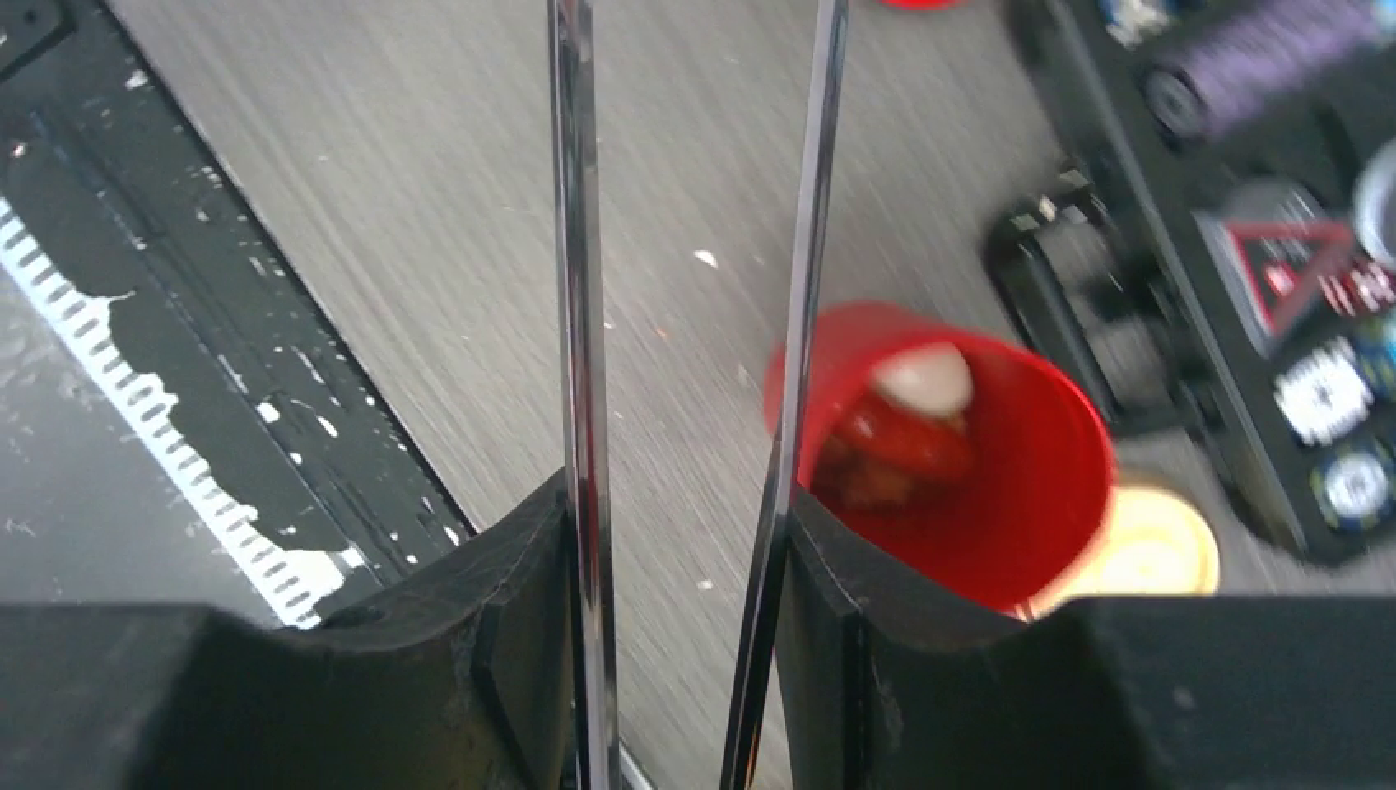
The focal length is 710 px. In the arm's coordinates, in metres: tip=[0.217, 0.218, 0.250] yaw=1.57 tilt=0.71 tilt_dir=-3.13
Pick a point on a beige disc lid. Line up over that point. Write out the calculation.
Beige disc lid: pixel (1151, 555)
Going straight down, the gripper lands at: (684, 364)
Offset right in the picture ≈ 0.257 m
Offset up in the picture ≈ -0.104 m
Picture right, in the arm's axes = (cos(yaw), sin(yaw)) = (cos(1.57), sin(1.57)) = (0.001, 1.000)
Picture up, in the arm's axes = (-sin(yaw), cos(yaw)) = (-1.000, 0.001)
Move = offset right × picture right + offset up × picture up = 0.257 × (0.001, 1.000) + (-0.104) × (-1.000, 0.001) = (0.104, 0.257) m
Target = tip + move = (0.217, 0.218) + (0.104, 0.257) = (0.321, 0.475) m
Length of the move = √(0.104² + 0.257²) = 0.277 m
Lined up before moving (within 0.02 m)? 0.277 ≥ 0.02, so no
